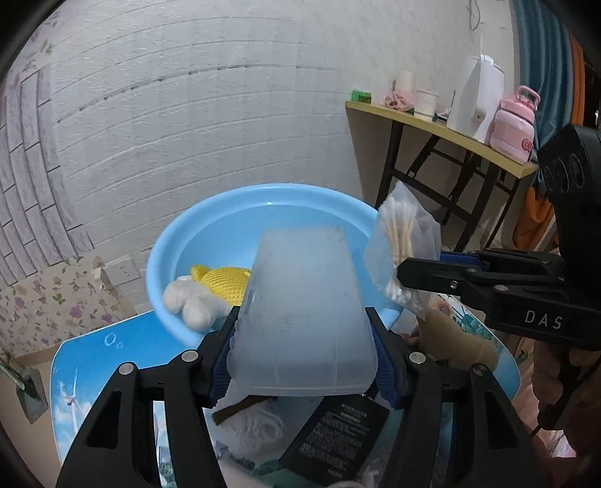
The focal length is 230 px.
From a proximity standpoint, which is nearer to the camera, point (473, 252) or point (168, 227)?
point (473, 252)

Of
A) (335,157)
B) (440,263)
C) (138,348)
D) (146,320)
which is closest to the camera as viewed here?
(440,263)

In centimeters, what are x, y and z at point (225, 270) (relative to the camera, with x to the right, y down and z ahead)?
(-6.9, 1.7, 20.1)

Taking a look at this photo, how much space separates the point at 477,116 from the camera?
12.47 inches

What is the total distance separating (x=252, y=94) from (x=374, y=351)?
2.104 ft

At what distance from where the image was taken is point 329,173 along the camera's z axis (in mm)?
800

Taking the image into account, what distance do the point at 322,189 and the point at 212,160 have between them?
1.357 feet

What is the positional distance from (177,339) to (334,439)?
139mm

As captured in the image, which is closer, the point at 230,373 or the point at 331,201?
the point at 230,373

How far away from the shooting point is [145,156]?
45.2 centimetres

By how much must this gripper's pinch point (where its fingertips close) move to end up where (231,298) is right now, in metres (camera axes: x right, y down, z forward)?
(-0.055, 0.002, 0.041)

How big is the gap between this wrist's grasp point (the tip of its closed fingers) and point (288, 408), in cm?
10.1

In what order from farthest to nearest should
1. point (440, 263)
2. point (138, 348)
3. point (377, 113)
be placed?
1. point (377, 113)
2. point (138, 348)
3. point (440, 263)

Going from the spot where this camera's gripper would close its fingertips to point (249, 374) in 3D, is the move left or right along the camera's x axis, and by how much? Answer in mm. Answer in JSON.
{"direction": "left", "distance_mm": 19}

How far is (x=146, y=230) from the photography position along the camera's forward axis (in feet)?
1.860

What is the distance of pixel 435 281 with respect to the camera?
10.8 centimetres

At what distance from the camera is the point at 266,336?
0.086 m

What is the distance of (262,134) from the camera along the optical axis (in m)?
0.594

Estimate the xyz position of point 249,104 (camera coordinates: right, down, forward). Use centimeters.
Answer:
(-14.1, -39.4, 51.6)

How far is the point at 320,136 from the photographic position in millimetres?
687

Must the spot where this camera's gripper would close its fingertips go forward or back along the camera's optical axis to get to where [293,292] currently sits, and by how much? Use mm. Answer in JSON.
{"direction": "back", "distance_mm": 31}

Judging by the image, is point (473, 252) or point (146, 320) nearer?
point (473, 252)

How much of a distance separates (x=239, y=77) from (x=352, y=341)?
0.633 meters

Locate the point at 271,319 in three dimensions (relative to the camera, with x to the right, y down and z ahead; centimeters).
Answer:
(-1.2, 2.8, 9.1)

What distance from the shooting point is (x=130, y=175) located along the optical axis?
45.6 centimetres

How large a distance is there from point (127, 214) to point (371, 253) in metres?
0.654

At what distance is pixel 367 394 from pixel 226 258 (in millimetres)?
230
